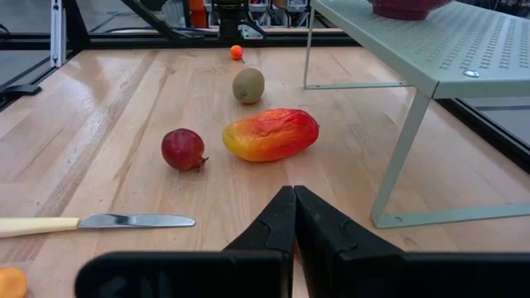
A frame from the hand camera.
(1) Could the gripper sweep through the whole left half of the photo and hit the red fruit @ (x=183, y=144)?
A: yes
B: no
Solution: A
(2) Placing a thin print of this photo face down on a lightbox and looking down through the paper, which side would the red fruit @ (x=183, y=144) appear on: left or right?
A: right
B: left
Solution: A
